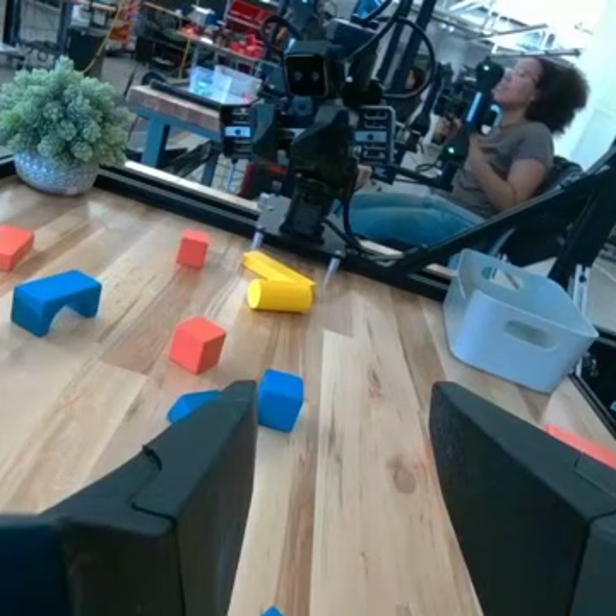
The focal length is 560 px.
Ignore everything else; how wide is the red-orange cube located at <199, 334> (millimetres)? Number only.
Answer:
37
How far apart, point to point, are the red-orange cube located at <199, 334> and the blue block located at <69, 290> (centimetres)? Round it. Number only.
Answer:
10
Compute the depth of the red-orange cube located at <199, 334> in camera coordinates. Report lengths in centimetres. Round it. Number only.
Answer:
43
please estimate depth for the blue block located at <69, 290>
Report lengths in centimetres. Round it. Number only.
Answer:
42
